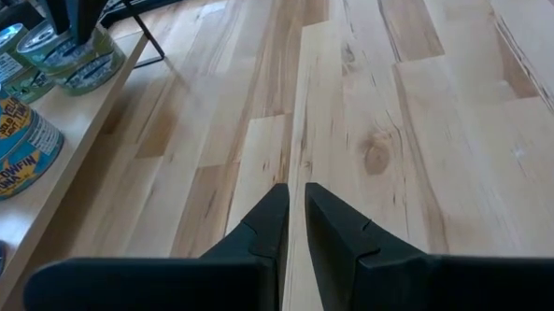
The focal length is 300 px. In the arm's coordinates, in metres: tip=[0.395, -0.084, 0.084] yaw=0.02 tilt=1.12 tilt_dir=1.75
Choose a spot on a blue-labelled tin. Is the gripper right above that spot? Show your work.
Blue-labelled tin: pixel (3, 116)
Spot straight below the gripper: (342, 283)
Error right in the image ≈ -0.234 m
Error up in the image ≈ 0.121 m
Image right, in the arm's axes = (cos(yaw), sin(yaw)) = (cos(0.02), sin(0.02)) = (1.000, 0.020)
Image up, in the arm's axes = (-sin(yaw), cos(yaw)) = (-0.020, 1.000)
Move = error right × image right + error up × image up = -0.234 × (1.000, 0.020) + 0.121 × (-0.020, 1.000) = (-0.236, 0.116) m
Goal = tip + move = (0.395, -0.084) + (-0.236, 0.116) = (0.159, 0.032) m
Length of the move = √((-0.236)² + 0.116²) = 0.263 m
Lined up (within 0.02 m)? 0.263 ≥ 0.02, so no
